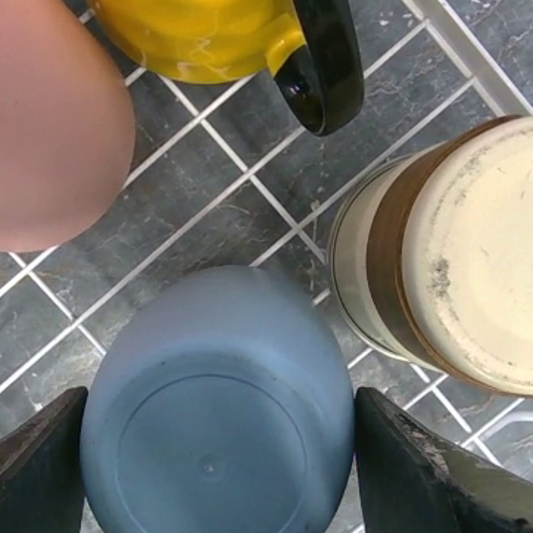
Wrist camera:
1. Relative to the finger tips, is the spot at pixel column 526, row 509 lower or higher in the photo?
Lower.
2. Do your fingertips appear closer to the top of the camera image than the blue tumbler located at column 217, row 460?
Yes.
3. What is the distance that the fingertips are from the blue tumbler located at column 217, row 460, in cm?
About 3.8 centimetres.
